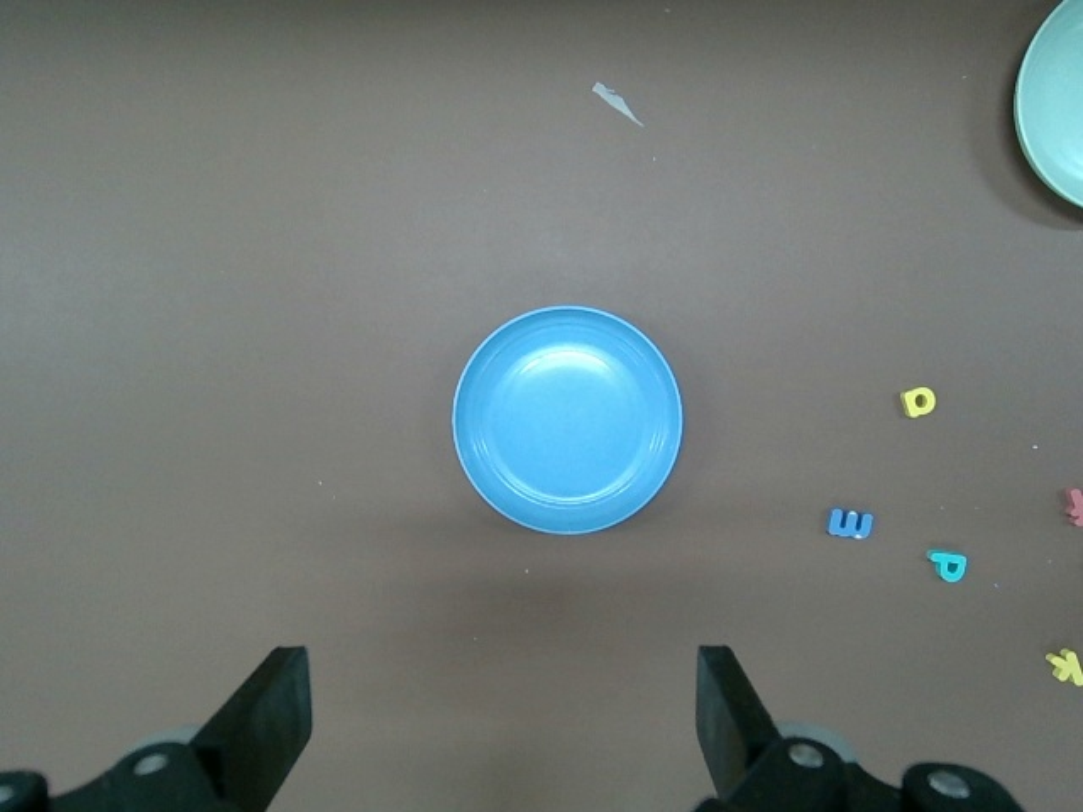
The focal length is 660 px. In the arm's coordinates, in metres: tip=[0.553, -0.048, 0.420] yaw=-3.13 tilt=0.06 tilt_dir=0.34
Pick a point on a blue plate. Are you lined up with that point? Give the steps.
Blue plate: at (566, 413)
Going straight down, the gripper lands at: (560, 432)
Gap right in the image ≈ 0.005 m
Gap up in the image ≈ 0.017 m
Image right, in the arm's axes = (cos(yaw), sin(yaw)) = (cos(-3.13), sin(-3.13)) = (-1.000, -0.012)
Image up, in the arm's axes = (-sin(yaw), cos(yaw)) = (0.012, -1.000)
Move = gap right × image right + gap up × image up = 0.005 × (-1.000, -0.012) + 0.017 × (0.012, -1.000) = (-0.005, -0.017) m
New position = tip + move = (0.553, -0.048) + (-0.005, -0.017) = (0.548, -0.065) m
Distance to move = √((-0.005)² + (-0.017)²) = 0.018 m
Lined up (within 0.02 m)? 0.018 < 0.02, so yes
